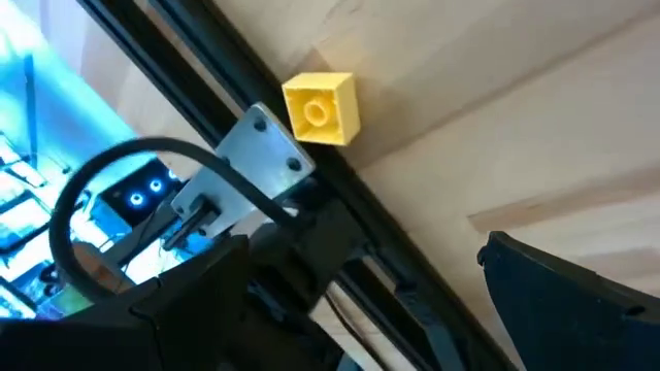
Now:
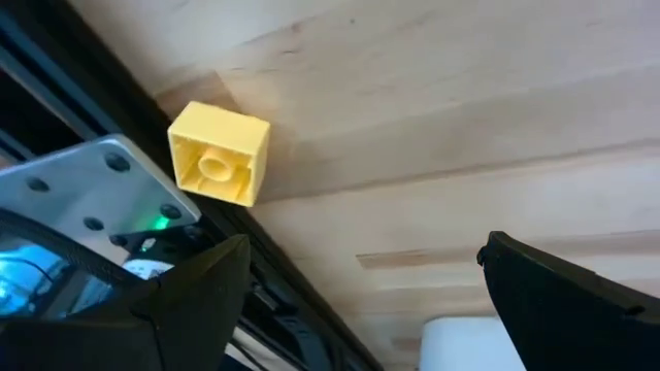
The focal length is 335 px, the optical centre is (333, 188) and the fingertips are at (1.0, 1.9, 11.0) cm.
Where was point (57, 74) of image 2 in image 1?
[227, 67]
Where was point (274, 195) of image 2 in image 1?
[373, 155]
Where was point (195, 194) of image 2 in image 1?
[307, 142]
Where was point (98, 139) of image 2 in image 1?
[248, 108]
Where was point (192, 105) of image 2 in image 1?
[301, 74]
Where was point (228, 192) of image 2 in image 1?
[327, 134]
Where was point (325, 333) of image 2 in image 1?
[449, 319]
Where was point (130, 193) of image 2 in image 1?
[269, 151]
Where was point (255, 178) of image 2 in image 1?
[342, 116]
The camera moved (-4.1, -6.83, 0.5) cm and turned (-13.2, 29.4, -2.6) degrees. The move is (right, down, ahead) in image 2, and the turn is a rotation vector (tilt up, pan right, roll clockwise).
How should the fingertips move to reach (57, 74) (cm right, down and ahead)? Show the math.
Match in image 1: (227, 67)
Lens distortion: small
Corrected for the turn = (227, 67) rotated by (13.2, -29.4, 2.6) degrees = (-59, -126)
Parallax in y = -126 − 74 = -200 px
Pixels from centre = -126 − 188 = -314 px
Depth = (focal length × move down − pixels from centre × move ahead) / parallax = (335 × (-6.83) − (-314) × 0.5) / (-200) = (-2288.05 − (-157)) / (-200) = -2131.05 / (-200) = 10.7 cm
Right of the camera = (x − centre x) × depth / focal length = (57 − 333) × 10.7 / 335 = -8.8 cm
Down from the camera = (y − centre y) × depth / focal length = (74 − 188) × 10.7 / 335 = -3.6 cm
From the fingertips = (right, down, depth) − fingertips = (-8.8, -3.6, 10.7) − (1.0, 1.9, 11.0) = (-9.8, -5.5, -0.3) cm
Between the fingers? no
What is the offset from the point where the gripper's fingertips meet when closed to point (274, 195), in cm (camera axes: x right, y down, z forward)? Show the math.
Match in image 1: (373, 155)
Lens distortion: small
Corrected for the turn = (373, 155) rotated by (13.2, -29.4, 2.6) degrees = (194, 64)
Parallax in y = 64 − 195 = -131 px
Pixels from centre = 64 − 188 = -124 px
Depth = (focal length × move down − pixels from centre × move ahead) / parallax = (335 × (-6.83) − (-124) × 0.5) / (-131) = (-2288.05 − (-62)) / (-131) = -2226.05 / (-131) = 17.0 cm
Right of the camera = (x − centre x) × depth / focal length = (274 − 333) × 17.0 / 335 = -3.0 cm
Down from the camera = (y − centre y) × depth / focal length = (195 − 188) × 17.0 / 335 = 0.4 cm
From the fingertips = (right, down, depth) − fingertips = (-3.0, 0.4, 17.0) − (1.0, 1.9, 11.0) = (-4.0, -1.5, 6.0) cm
Between the fingers? no
